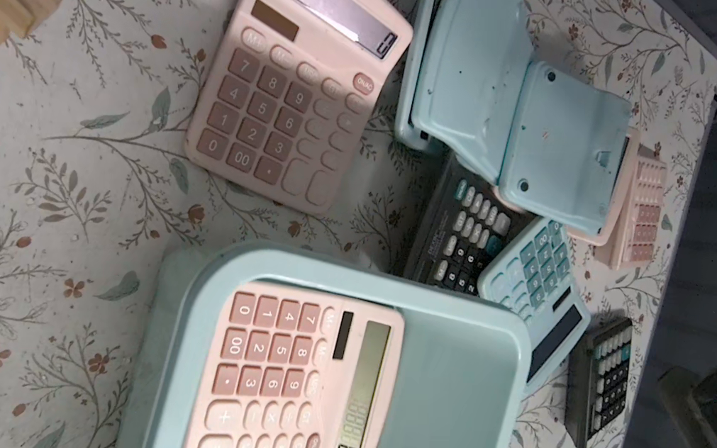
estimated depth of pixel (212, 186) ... 31.7 centimeters
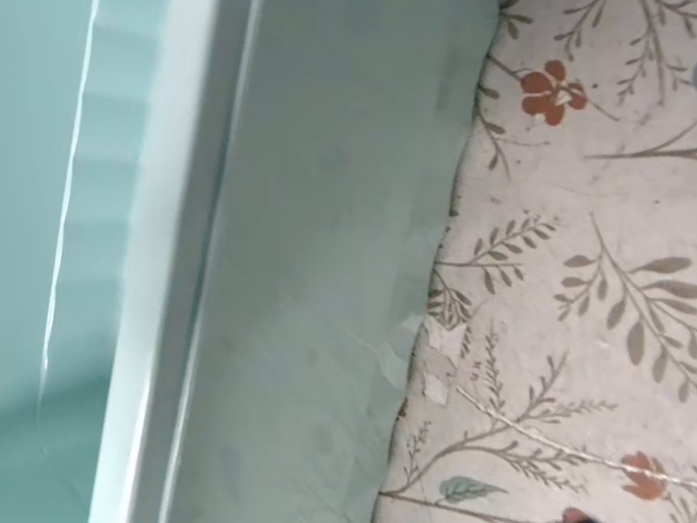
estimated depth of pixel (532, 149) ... 23.4 centimeters
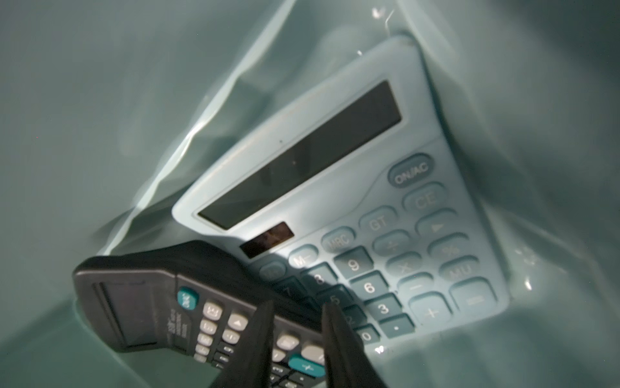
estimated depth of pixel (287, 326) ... 10.4 centimeters
